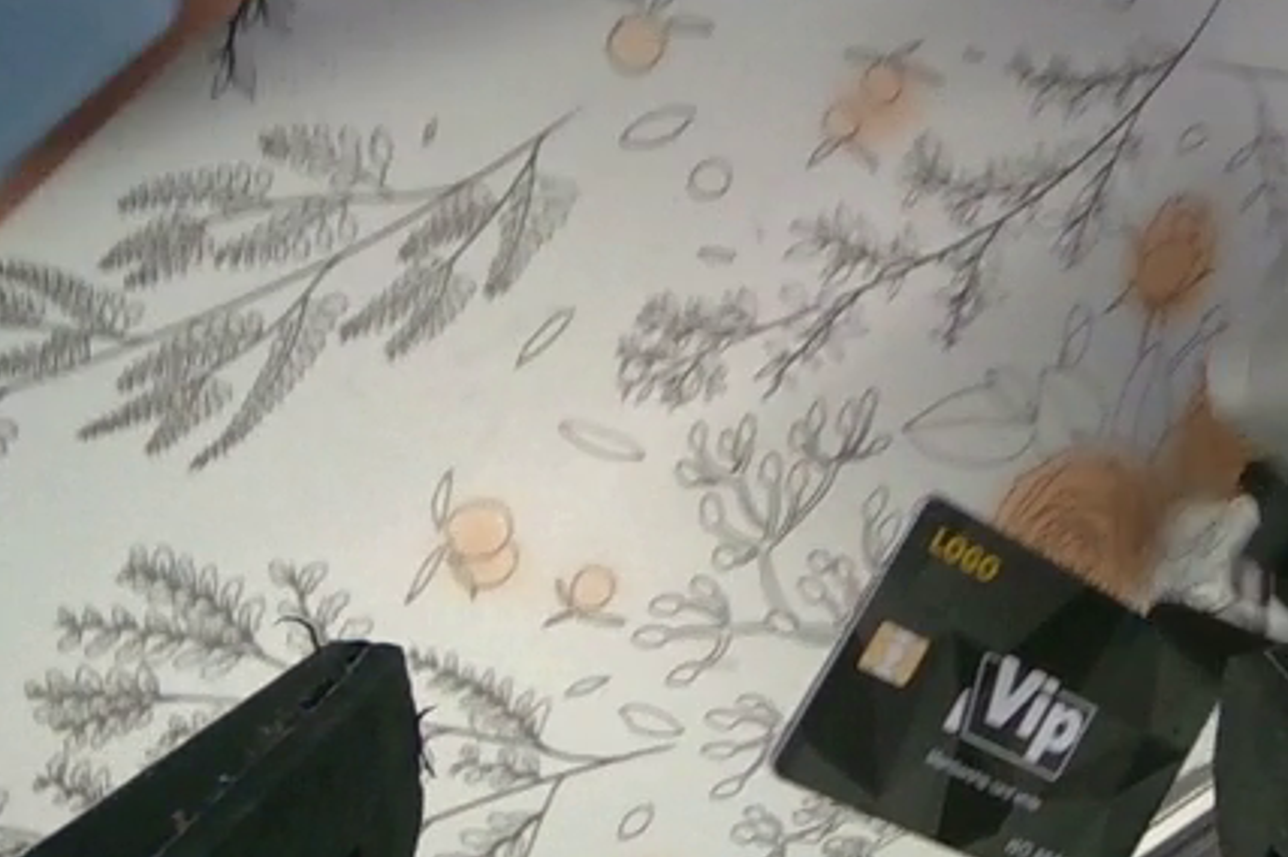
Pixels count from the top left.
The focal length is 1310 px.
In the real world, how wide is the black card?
5.2 cm

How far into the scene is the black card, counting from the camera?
23.5 cm

